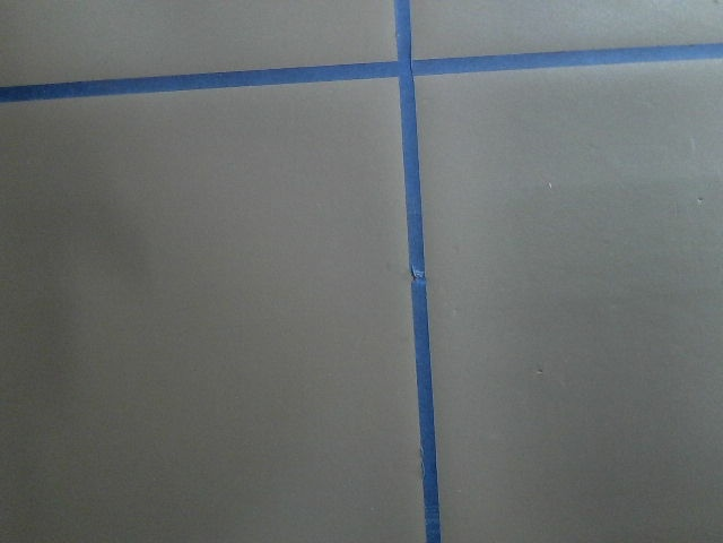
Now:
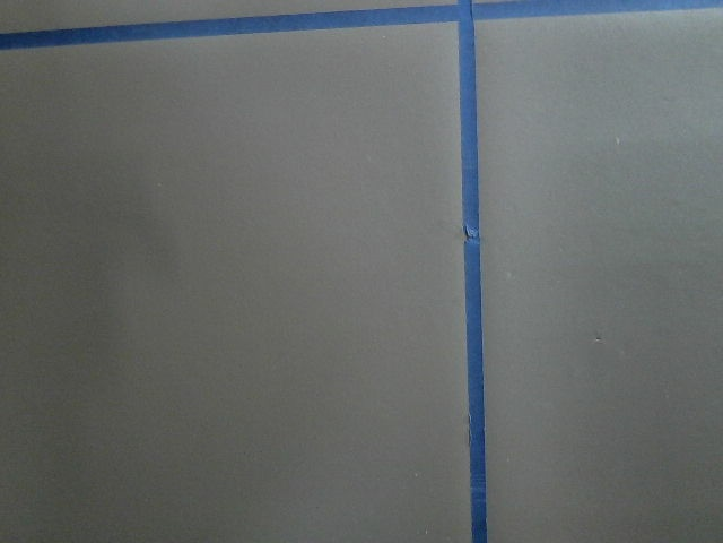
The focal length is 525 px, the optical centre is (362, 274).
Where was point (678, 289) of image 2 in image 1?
[612, 322]
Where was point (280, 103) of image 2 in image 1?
[233, 154]
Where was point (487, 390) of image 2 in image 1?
[437, 424]
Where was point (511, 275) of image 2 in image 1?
[456, 313]
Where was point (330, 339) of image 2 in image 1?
[285, 379]
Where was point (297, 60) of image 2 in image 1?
[248, 114]
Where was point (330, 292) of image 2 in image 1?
[284, 333]
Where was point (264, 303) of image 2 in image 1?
[221, 346]
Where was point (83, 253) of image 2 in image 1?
[40, 302]
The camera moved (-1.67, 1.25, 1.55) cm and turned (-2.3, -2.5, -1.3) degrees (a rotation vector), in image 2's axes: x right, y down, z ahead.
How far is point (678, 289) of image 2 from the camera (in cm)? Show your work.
Same point in image 1: (612, 322)
Lens distortion: small
Without the rotation = (612, 322) rotated by (2.3, 2.5, 1.3) degrees = (639, 308)
Shift in x = 639 − 678 = -39 px
Pixels from centre = 639 − 362 = 277 px
Depth = (focal length × move right − pixels from centre × move ahead) / shift = (525 × (-1.67) − 277 × 1.55) / (-39) = (-876.75 − 429.35) / (-39) = -1306.1 / (-39) = 33.5 cm
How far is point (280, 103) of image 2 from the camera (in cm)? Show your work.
Same point in image 1: (233, 154)
Lens distortion: small
Without the rotation = (233, 154) rotated by (2.3, 2.5, 1.3) degrees = (259, 130)
Shift in y = 130 − 103 = 27 px
Pixels from centre = 130 − 274 = -144 px
Depth = (focal length × move down − pixels from centre × move ahead) / shift = (525 × 1.25 − (-144) × 1.55) / 27 = (656.25 − (-223.2)) / 27 = 879.45 / 27 = 32.6 cm
